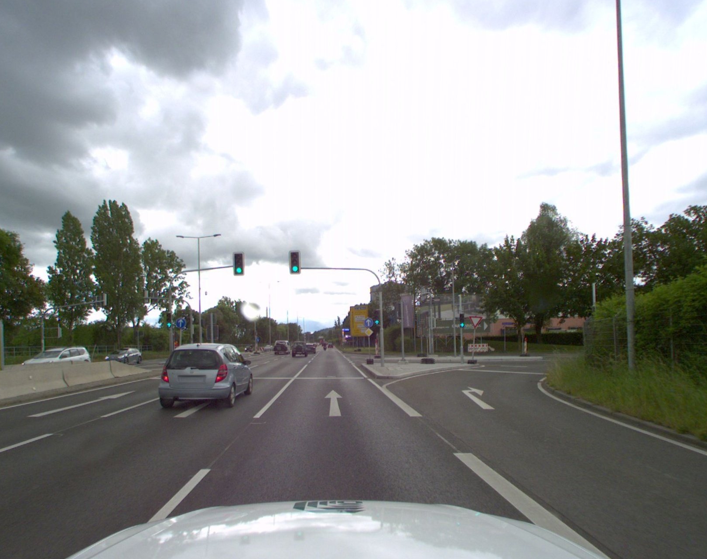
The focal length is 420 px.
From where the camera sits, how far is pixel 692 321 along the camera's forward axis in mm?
9528

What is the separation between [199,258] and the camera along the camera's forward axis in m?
38.3

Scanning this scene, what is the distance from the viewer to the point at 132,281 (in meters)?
55.6

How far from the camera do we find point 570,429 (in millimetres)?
7300

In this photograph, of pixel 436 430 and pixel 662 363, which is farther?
pixel 662 363

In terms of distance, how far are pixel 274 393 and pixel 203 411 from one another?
3.50 metres

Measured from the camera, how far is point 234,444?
20.1 ft

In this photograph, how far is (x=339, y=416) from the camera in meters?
8.48

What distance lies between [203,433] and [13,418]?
4.74 meters

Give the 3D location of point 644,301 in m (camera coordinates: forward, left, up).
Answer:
(11.61, -7.48, -0.64)

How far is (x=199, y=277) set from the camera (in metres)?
38.0

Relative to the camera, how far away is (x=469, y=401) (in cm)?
1075

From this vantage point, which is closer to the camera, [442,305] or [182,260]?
[442,305]

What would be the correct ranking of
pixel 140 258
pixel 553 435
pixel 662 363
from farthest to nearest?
pixel 140 258
pixel 662 363
pixel 553 435

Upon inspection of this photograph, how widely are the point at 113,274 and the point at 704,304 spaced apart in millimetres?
60472

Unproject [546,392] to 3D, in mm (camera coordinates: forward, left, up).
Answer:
(12807, -5728, -3373)

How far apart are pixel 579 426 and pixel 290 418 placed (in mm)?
5377

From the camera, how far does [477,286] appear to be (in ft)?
167

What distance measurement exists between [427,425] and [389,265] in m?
63.9

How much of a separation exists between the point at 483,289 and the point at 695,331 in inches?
1597

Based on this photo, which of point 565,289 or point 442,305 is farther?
point 442,305

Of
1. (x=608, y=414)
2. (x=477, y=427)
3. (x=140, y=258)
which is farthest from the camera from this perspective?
(x=140, y=258)

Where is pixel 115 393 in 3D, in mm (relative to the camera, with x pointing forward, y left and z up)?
(12590, 7635, -3555)
